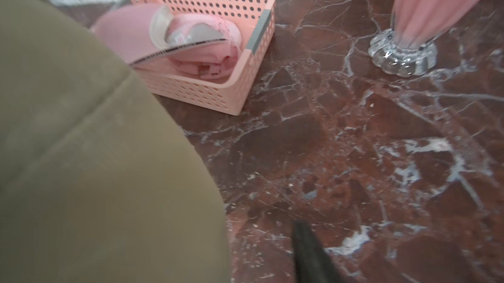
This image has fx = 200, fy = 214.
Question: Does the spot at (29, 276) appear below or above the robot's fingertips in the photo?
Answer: In the photo, the spot at (29, 276) is below the robot's fingertips.

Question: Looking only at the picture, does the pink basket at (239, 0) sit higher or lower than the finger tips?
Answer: In the picture, the pink basket at (239, 0) appears higher than the finger tips.

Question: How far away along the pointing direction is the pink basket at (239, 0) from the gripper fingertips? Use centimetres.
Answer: The gripper's remaining advance to be level with the pink basket at (239, 0) is 36.5cm.

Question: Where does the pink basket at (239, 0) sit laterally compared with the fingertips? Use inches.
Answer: Taken left-right from the claw, the pink basket at (239, 0) is located 1.2in left.

